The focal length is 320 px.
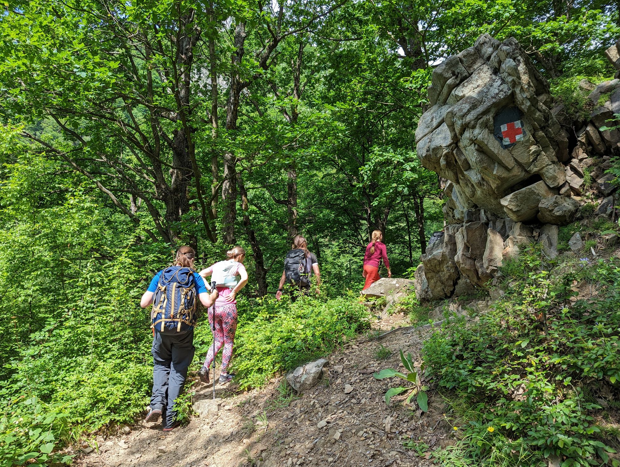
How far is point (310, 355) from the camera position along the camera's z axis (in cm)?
516

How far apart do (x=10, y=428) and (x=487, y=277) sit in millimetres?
7153

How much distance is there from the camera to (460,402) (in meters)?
3.19

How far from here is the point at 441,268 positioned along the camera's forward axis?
6978 mm

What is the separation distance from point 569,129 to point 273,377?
676cm

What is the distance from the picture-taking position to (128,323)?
5832 millimetres

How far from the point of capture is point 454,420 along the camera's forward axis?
3.08 metres

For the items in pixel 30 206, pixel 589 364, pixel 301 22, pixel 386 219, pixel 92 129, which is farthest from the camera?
pixel 386 219

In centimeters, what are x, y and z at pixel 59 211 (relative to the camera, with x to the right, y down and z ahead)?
(-557, -50, 714)

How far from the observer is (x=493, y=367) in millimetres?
3247

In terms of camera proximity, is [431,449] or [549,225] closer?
[431,449]

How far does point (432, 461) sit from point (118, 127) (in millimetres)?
12001

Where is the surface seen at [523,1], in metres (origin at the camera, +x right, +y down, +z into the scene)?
(6.10, -6.61, 9.25)

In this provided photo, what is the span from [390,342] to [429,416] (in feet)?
6.25

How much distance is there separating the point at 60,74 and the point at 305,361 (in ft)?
24.6

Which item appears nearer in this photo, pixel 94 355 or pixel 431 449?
pixel 431 449

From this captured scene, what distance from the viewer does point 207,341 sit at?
255 inches

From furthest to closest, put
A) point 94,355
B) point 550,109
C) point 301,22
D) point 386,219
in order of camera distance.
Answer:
1. point 386,219
2. point 301,22
3. point 550,109
4. point 94,355

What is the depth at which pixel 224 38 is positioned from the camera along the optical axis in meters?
14.0

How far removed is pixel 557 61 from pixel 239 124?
11974 mm

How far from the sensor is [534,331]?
10.9ft

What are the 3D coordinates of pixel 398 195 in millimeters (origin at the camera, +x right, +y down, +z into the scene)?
(3283, -1429, 12002)
